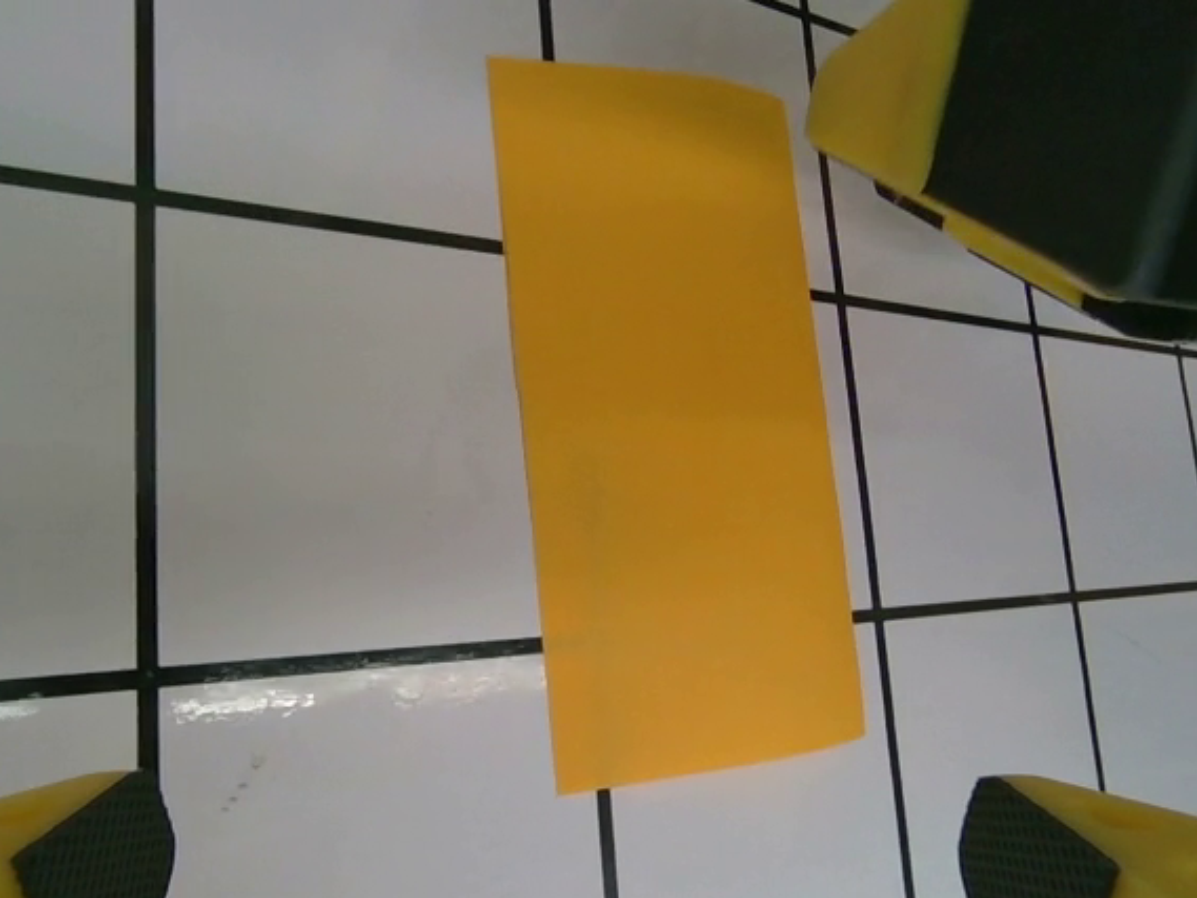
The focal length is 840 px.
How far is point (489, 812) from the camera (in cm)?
18.8
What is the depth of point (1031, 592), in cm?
28.7
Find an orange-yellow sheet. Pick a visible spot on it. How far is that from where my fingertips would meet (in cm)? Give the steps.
Where the fingertips would meet: at (566, 812), depth ≈ 9.4 cm
Orange-yellow sheet: at (699, 650), depth ≈ 22.0 cm
Forward = object depth − fingertip depth = 22.0 − 9.4 = 12.6 cm
Right of the fingertips ≈ 3.7 cm
Down from the fingertips ≈ 0.3 cm
Distance = √(forward² + right² + down²) = √(12.6² + 3.7² + 0.3²) = 13.1 cm
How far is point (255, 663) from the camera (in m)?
0.170
